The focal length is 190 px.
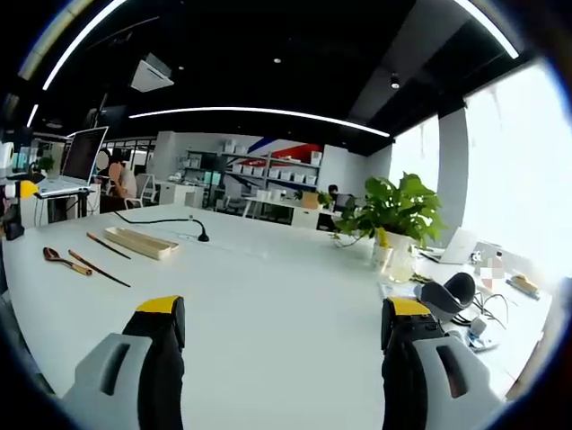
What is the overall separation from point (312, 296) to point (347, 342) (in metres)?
0.141

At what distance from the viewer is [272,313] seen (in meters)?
0.281

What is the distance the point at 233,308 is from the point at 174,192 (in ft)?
11.064

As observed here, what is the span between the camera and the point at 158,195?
3.065 metres

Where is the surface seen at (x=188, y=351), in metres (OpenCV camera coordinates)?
(-0.114, 0.160, 0.157)

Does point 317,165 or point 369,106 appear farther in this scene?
point 317,165

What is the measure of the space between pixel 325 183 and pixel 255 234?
14.975 feet

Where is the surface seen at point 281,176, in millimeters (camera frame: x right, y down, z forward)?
(-122, -1042, 5096)

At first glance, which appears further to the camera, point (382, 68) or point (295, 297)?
point (382, 68)

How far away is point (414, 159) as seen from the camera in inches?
111.16

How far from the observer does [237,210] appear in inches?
171.79

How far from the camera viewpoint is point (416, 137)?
2744mm

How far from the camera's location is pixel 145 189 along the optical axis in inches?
110.85

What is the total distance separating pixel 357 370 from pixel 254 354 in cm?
13.2

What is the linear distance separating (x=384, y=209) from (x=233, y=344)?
2.093 feet

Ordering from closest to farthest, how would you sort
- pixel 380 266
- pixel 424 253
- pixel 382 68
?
pixel 380 266 < pixel 424 253 < pixel 382 68

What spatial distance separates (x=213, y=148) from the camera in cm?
511.5

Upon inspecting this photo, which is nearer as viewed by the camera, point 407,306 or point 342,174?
point 407,306

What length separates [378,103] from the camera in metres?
2.771

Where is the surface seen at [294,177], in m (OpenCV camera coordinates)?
(0.245, -1.018, 5.103)

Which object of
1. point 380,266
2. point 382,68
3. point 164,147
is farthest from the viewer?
point 164,147

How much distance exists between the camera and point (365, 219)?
70.6 centimetres

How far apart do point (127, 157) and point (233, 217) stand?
168.64 inches
